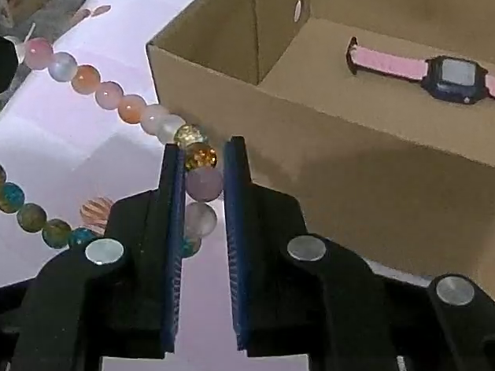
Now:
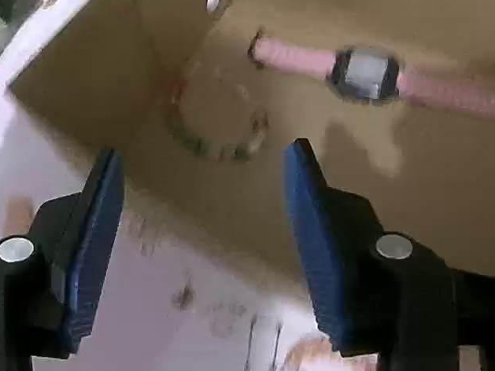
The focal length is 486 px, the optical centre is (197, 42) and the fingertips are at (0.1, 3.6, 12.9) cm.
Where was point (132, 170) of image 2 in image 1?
[251, 155]
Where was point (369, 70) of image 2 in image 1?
[460, 72]
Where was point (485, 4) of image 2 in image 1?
out of view
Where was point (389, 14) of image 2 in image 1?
[468, 25]
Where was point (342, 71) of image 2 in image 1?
[436, 74]
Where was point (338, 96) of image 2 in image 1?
[433, 96]
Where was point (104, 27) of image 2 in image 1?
[228, 9]
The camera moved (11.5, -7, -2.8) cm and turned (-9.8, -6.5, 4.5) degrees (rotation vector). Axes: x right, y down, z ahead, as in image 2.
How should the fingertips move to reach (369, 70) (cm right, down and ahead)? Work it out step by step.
In image 1: (460, 72)
Lens distortion: too large to triangulate
Estimated depth ≈ 33.6 cm
Right of the camera ≈ 12.5 cm
Down from the camera ≈ 2.1 cm
From the fingertips = (right, down, depth) − fingertips = (12.5, 2.1, 33.6) − (0.1, 3.6, 12.9) = (12.4, -1.5, 20.7) cm
Between the fingers? no
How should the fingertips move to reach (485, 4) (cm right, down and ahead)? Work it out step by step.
In image 1: out of view, so can't triangulate
Estimated depth ≈ 29.2 cm
Right of the camera ≈ 19.9 cm
Down from the camera ≈ -2.6 cm
From the fingertips = (right, down, depth) − fingertips = (19.9, -2.6, 29.2) − (0.1, 3.6, 12.9) = (19.8, -6.2, 16.3) cm
Between the fingers? no
